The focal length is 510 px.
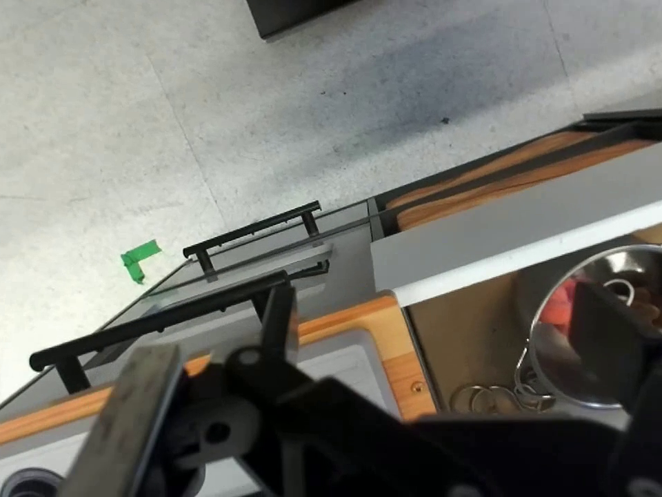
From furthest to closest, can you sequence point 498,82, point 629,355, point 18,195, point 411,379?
point 18,195 > point 498,82 > point 411,379 > point 629,355

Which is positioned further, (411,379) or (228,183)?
(228,183)

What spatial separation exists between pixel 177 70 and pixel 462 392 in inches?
27.16

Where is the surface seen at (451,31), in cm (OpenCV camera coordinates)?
(19.0, -34.3, 79.1)

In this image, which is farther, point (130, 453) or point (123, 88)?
point (123, 88)

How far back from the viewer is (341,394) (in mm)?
93

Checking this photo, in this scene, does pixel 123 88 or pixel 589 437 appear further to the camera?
pixel 123 88

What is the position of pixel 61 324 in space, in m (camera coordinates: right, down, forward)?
(-0.494, 0.140, 0.950)

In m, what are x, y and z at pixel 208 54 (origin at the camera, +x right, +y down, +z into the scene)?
(-0.196, -0.313, 0.823)

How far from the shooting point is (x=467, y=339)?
1.269ft

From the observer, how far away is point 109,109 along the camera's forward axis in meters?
0.853

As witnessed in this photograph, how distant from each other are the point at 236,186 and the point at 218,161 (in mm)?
50

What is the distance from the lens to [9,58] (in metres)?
0.847

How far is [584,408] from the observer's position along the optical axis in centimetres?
32.9

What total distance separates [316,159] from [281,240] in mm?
189

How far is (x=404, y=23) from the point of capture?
0.793m

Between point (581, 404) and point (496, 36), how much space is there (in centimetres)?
64.5

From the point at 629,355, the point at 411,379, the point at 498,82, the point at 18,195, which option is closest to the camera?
the point at 629,355

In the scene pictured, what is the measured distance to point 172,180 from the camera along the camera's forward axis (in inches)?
34.32

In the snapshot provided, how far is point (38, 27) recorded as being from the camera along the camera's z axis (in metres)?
0.834

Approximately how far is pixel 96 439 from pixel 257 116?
797 mm

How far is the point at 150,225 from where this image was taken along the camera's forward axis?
0.892 m

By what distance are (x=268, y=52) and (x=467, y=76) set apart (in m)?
0.322
